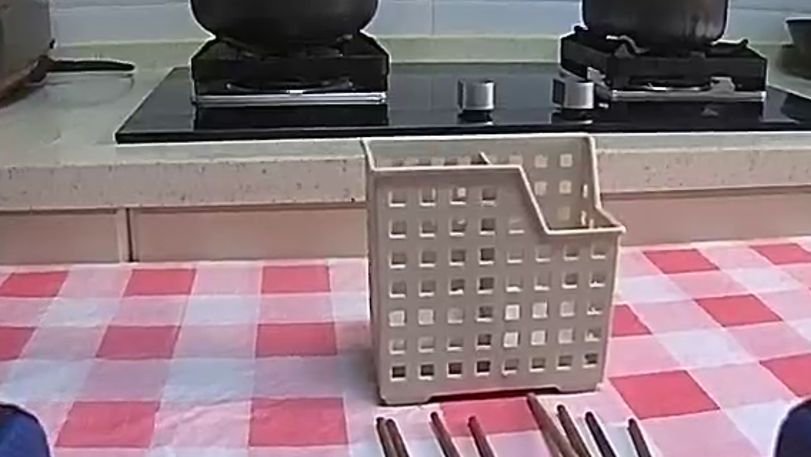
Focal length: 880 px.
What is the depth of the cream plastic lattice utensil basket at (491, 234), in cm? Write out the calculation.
True span ≈ 14.4 cm
Edges: (368, 272), (615, 265)
Span in the image = √((615 − 368)² + (272 − 265)²) = 247 px
Distance from the camera = focal length × true span / span in the image = 880 × 14.4 / 247 = 51.3 cm
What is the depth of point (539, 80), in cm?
111.3
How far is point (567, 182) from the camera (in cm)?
57.0
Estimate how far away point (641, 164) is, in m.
0.77
